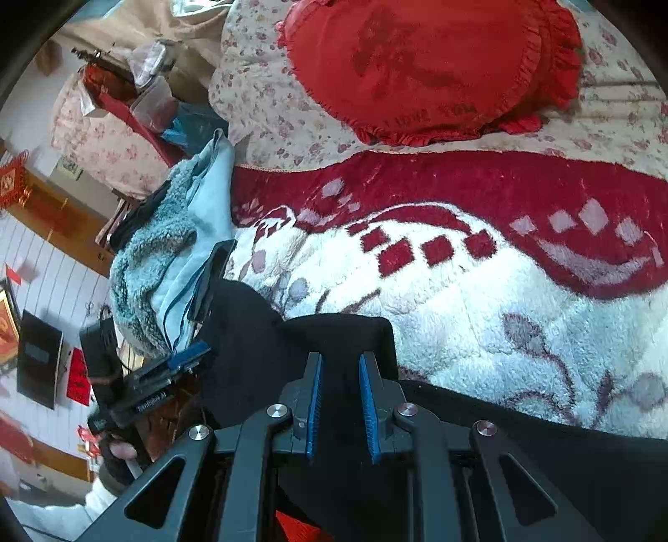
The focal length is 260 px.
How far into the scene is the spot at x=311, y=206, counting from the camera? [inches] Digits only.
11.2
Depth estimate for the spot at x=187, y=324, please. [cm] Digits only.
42.0
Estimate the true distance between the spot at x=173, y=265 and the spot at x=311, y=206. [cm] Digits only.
34.0
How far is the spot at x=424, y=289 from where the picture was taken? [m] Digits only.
0.161
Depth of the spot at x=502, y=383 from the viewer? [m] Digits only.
0.109
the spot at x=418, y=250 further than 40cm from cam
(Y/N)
N
